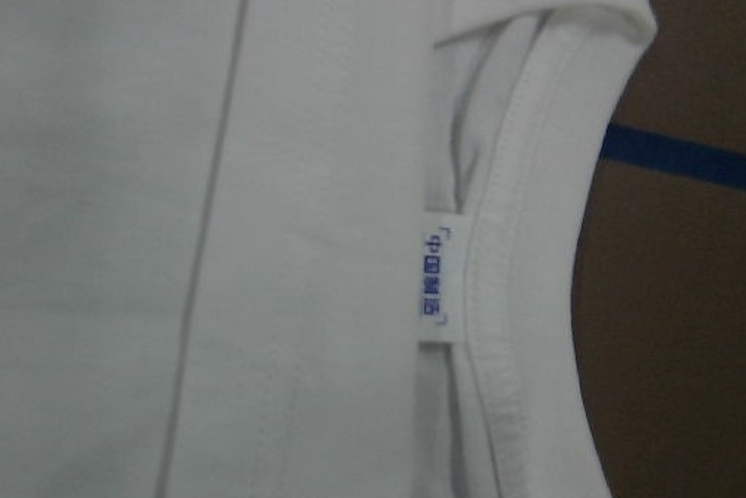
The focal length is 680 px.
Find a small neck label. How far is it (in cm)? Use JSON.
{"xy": [444, 249], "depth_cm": 15.6}
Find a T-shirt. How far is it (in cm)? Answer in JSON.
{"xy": [153, 131], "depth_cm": 14.0}
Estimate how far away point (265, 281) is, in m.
0.140
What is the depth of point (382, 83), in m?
0.153
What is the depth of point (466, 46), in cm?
16.5
